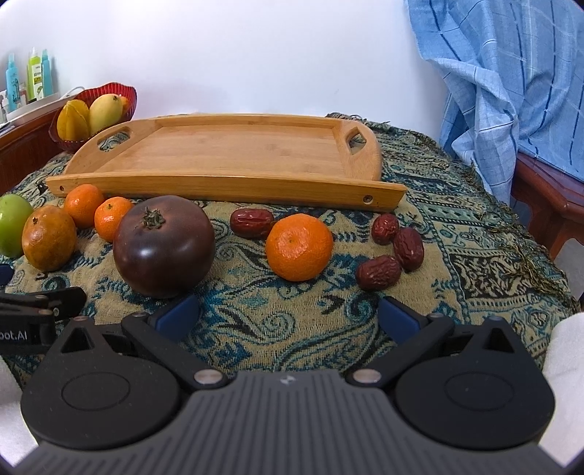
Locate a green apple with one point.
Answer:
(13, 225)

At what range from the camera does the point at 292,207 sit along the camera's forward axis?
22.2cm

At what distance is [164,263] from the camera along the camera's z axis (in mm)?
129

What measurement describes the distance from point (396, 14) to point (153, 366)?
0.77 m

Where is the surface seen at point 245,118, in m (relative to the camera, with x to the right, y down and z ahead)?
(-0.069, -0.186, 0.413)

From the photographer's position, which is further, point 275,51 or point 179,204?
point 275,51

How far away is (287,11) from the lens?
0.49 meters

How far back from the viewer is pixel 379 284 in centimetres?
15.3

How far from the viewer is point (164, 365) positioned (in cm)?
6.0

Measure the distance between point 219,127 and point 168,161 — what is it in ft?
0.48

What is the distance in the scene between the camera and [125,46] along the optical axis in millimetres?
519

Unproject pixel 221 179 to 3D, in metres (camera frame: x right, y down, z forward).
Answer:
(-0.053, -0.042, 0.209)

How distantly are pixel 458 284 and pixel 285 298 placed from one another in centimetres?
12.1

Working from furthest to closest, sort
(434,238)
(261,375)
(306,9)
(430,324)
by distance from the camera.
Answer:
(306,9) > (434,238) > (430,324) > (261,375)

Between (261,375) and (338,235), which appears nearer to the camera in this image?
(261,375)

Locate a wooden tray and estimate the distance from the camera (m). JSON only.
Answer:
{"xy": [226, 147], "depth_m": 0.321}

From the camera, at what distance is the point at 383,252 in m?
0.18

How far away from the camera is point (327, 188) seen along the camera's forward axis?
0.21 meters

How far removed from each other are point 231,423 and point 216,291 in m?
0.12

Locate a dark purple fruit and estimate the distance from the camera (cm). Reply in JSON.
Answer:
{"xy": [163, 245], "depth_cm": 13.1}

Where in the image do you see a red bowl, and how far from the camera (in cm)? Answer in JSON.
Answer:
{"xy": [127, 93], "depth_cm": 48.4}
